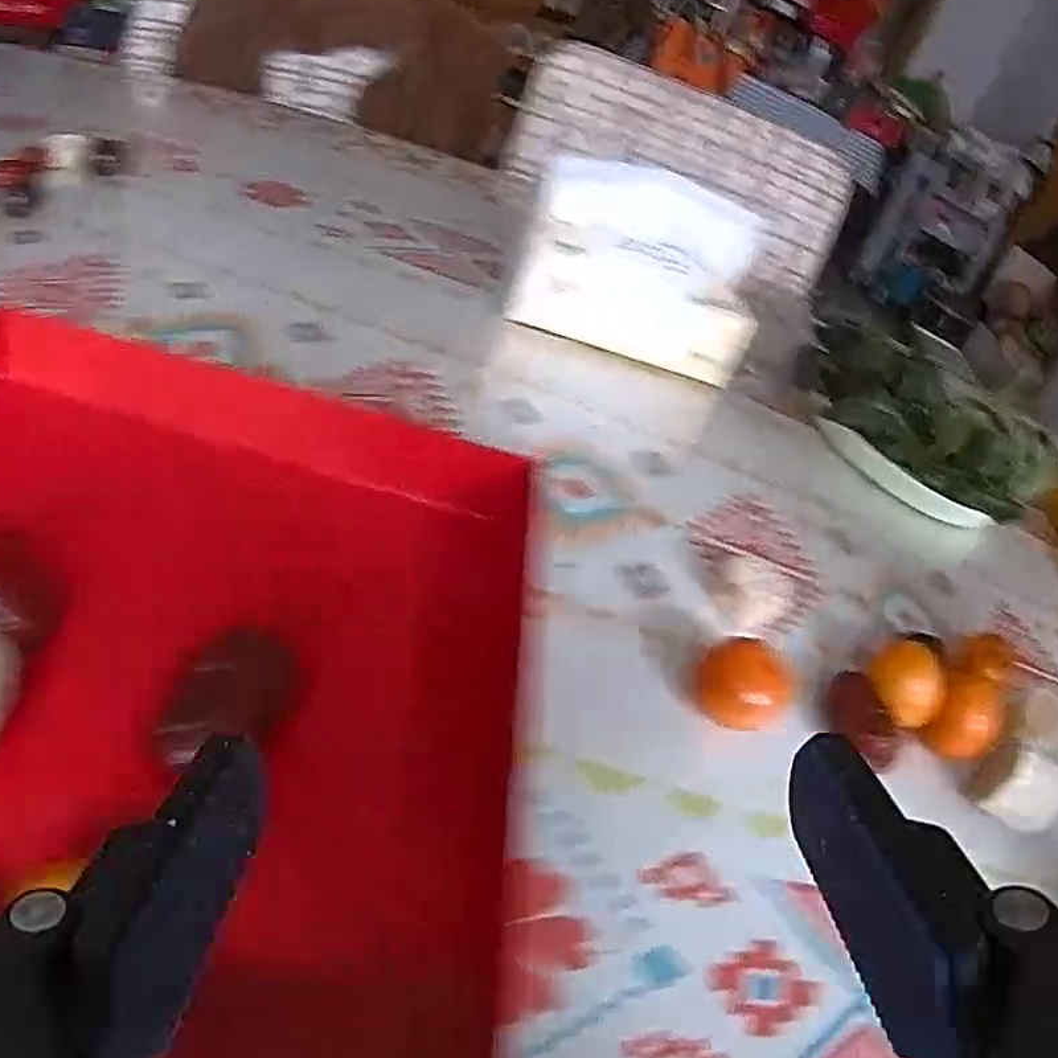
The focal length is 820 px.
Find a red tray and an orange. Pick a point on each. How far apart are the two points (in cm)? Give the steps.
Red tray: pixel (191, 499), depth ~ 27.3 cm
Orange: pixel (742, 679), depth ~ 27.0 cm
Difference in the image plane ~ 20.3 cm
Depth difference = 27.3 - 27.0 = 0.3 cm
Straight-line distance = sqrt(difference in the image plane**2 + depth difference**2) = sqrt(20.3**2 + 0.3**2) = 20.3 cm
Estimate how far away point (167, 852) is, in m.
0.077
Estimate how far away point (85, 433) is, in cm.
27.6
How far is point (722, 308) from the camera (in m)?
0.457
